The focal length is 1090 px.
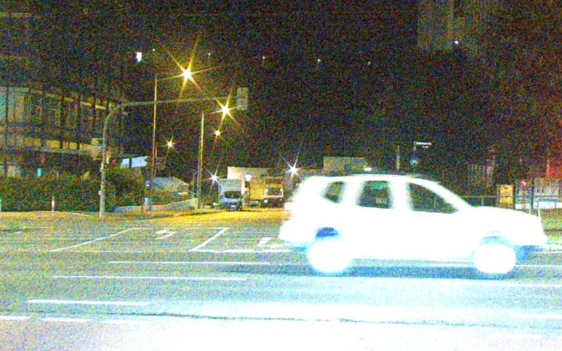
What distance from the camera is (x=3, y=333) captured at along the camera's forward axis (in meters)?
11.1

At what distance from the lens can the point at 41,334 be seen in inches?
438

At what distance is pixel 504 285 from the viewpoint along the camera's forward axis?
16.4m

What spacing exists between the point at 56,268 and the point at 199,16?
10.3 metres

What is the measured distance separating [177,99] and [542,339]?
43.0 meters

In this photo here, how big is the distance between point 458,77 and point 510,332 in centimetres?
4806

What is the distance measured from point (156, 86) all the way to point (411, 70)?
1774cm

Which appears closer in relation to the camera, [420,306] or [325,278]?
[420,306]

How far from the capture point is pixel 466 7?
73.7 meters

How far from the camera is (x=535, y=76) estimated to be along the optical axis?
53010mm

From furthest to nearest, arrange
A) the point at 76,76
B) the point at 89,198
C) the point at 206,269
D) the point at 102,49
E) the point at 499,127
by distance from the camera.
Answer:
the point at 102,49
the point at 76,76
the point at 89,198
the point at 499,127
the point at 206,269

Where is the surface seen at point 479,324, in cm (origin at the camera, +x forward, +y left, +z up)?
(1223, -225, -161)

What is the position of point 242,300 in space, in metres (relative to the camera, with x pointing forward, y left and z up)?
(14.42, 0.50, -1.56)

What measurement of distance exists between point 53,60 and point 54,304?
166 feet

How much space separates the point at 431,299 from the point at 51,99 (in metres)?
52.3

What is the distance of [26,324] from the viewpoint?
38.5 feet

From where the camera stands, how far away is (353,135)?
259ft

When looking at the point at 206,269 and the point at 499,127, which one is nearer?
the point at 206,269

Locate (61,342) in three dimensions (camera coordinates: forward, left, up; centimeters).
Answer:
(1047, 203, -149)

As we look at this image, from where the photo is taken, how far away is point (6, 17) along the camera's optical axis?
60.5m

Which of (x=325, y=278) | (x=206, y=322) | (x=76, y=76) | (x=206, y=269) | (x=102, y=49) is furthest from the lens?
(x=102, y=49)

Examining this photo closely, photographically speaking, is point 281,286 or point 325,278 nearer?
point 281,286

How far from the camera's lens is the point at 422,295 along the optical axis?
1529 cm
